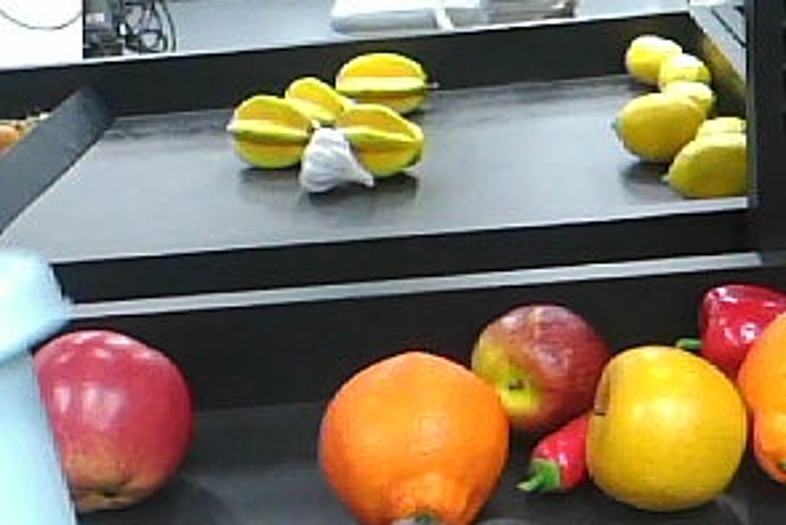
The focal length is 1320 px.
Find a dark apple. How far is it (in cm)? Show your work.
Location: (121, 406)
Edges: (100, 332), (144, 497)
Span in the image = sqrt((144 - 100)**2 + (497 - 332)**2) = 171 px
Real span ~ 9.0 cm
Distance = focal length * real span / span in the image = 1320 * 9.0 / 171 = 69.5 cm
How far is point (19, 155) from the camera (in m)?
1.28
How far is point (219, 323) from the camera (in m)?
0.79
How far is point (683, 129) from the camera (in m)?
1.16
